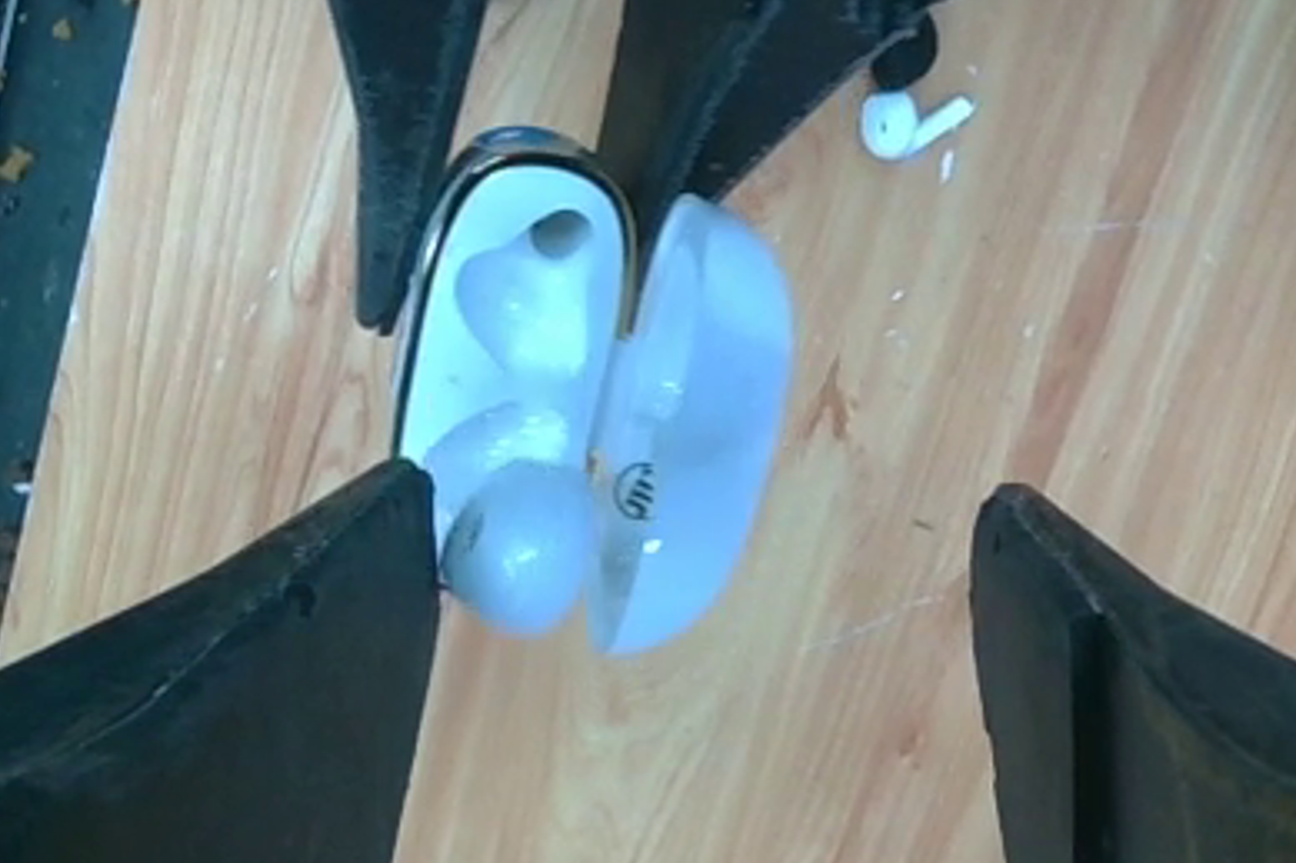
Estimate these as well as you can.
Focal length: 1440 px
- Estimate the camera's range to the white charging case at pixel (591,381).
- That's 161mm.
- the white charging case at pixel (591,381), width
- The white charging case at pixel (591,381): about 42mm.
